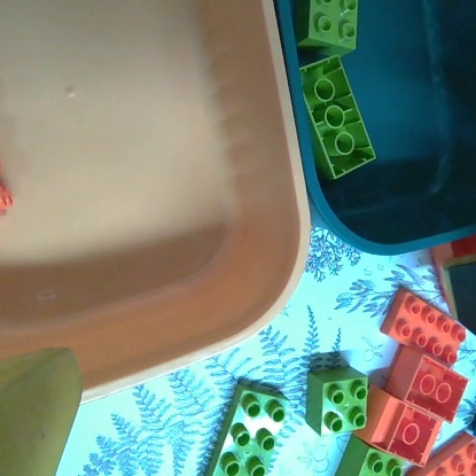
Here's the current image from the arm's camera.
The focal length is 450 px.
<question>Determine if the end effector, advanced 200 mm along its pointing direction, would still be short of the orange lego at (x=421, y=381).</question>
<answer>no</answer>
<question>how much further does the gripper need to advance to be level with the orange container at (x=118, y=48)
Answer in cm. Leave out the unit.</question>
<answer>16.1</answer>
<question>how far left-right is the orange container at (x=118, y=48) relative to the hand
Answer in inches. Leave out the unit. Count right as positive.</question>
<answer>-3.5</answer>
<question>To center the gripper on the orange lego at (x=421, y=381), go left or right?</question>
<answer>right</answer>
